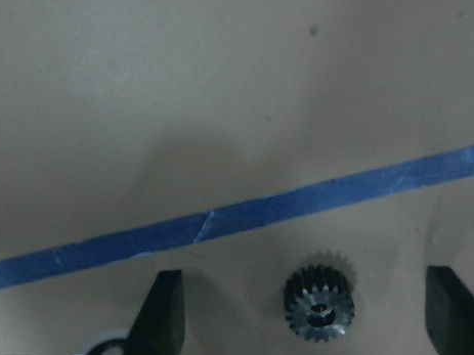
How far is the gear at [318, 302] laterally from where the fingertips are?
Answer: 0.4 cm to the right.
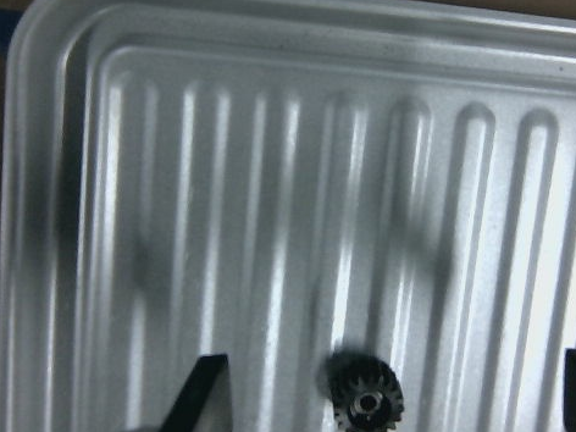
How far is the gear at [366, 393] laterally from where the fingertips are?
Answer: 0.7 cm to the left.
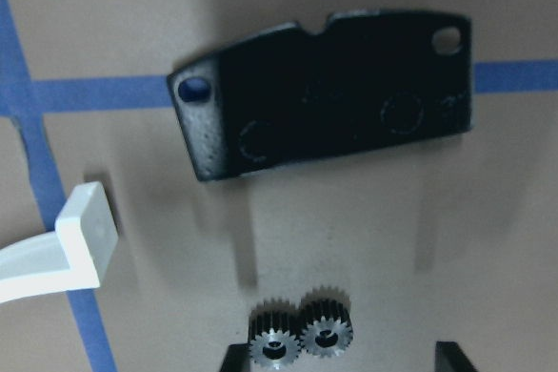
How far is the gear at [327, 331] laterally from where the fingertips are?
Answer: 0.5 cm to the left.
